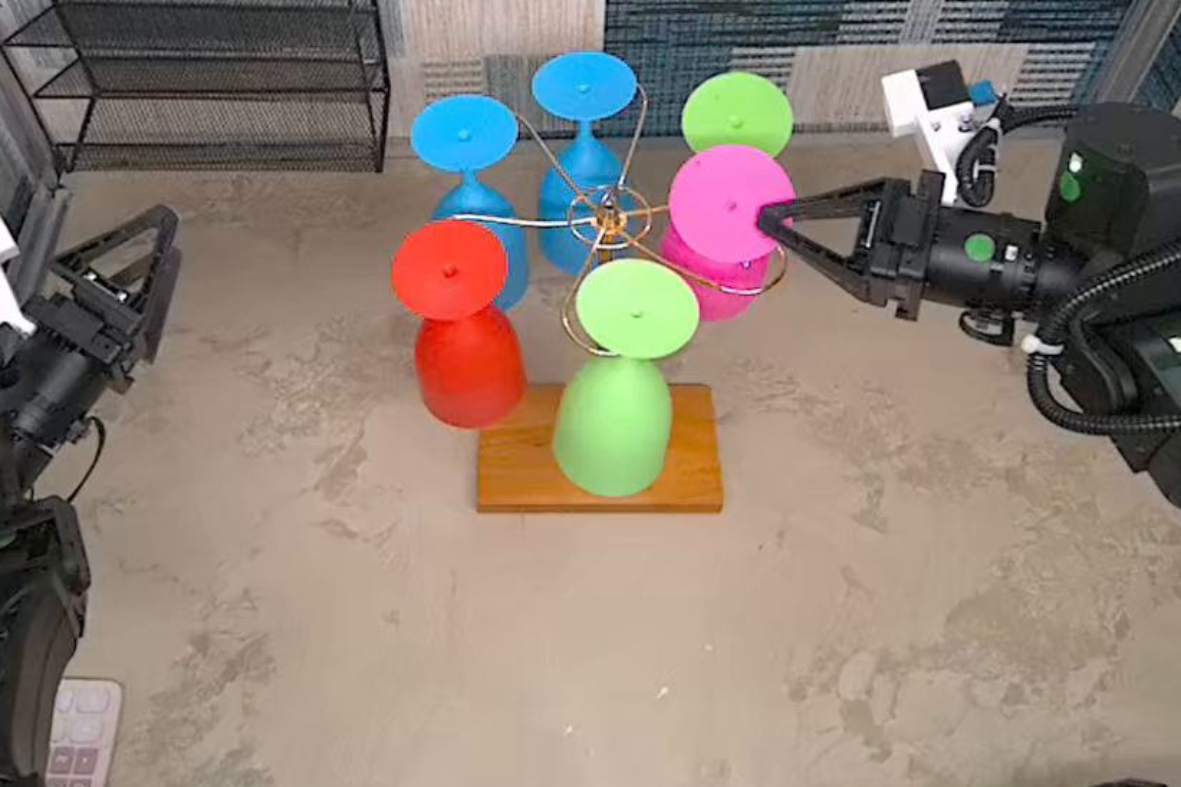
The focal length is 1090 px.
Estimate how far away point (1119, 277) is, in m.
0.529
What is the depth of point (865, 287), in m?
0.618
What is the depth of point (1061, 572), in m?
0.911
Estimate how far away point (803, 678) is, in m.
0.859
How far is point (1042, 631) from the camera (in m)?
0.883
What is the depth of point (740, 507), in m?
0.951
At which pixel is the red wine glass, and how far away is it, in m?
(451, 275), 0.702 m
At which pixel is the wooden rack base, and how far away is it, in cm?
(512, 455), 96.9 cm
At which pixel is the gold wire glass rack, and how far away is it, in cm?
(612, 214), 73.5 cm
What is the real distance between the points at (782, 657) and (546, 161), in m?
0.444
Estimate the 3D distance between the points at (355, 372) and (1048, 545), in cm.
63.3
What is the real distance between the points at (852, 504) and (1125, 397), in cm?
45.4
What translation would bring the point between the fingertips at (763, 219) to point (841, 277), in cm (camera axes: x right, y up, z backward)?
3.8, -3.5, 3.4
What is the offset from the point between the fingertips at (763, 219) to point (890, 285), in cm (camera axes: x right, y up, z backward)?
5.5, -3.8, 6.8
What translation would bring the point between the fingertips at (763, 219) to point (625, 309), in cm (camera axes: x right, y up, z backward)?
-8.5, -5.5, 0.2
